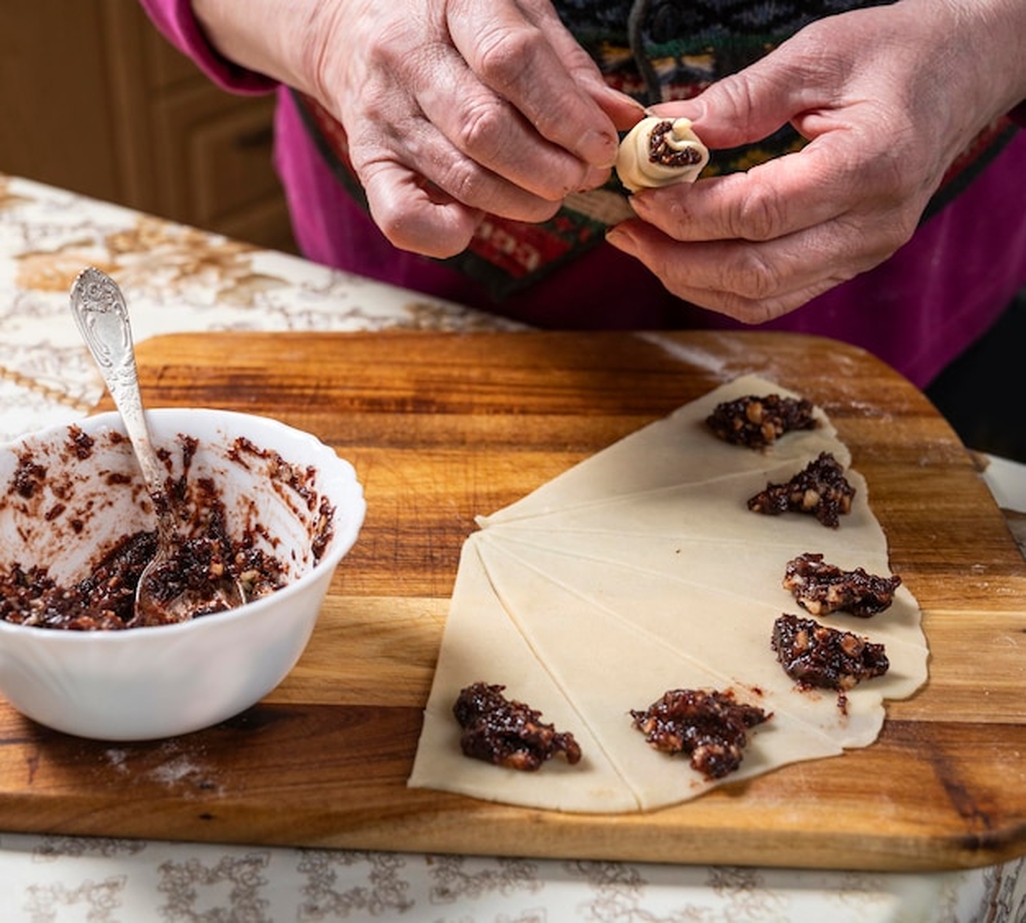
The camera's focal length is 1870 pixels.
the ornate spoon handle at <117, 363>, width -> 18 mm.
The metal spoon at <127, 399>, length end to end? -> 171 mm.
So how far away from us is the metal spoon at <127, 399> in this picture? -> 870 mm.
